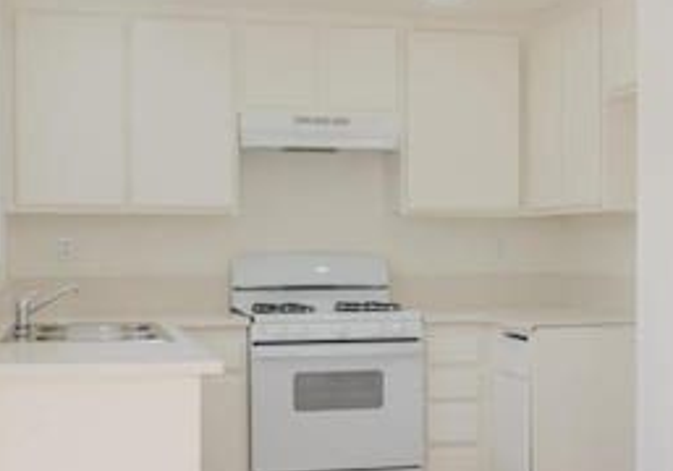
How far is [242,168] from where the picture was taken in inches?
207

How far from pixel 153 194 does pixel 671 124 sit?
233 centimetres

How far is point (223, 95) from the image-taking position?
16.0 feet

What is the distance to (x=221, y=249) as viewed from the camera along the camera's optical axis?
5233 millimetres

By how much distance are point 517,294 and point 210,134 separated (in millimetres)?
1758

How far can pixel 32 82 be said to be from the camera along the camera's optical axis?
4679 mm

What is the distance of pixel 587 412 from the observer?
4.43m

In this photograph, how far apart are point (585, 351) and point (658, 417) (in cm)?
104

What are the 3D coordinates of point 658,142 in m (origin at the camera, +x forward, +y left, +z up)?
(3.41, -0.97, 0.28)

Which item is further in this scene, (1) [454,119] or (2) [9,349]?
(1) [454,119]

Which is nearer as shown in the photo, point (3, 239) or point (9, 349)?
point (9, 349)

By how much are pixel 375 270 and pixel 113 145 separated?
54.5 inches

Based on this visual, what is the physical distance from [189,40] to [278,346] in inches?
54.1

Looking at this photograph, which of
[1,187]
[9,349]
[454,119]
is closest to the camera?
[9,349]

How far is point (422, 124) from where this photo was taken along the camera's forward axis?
16.7ft

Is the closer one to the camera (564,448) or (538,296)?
(564,448)

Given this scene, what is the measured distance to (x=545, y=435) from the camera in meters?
4.38

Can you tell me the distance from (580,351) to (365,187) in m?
1.45

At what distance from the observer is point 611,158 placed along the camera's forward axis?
4.52m

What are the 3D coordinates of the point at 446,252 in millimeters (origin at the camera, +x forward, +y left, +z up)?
(5497, -537, -86)

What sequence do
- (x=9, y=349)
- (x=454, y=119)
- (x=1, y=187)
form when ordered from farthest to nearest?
1. (x=454, y=119)
2. (x=1, y=187)
3. (x=9, y=349)

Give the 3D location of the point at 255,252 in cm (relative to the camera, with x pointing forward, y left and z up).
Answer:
(526, 38, -8)

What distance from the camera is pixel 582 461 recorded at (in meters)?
4.41
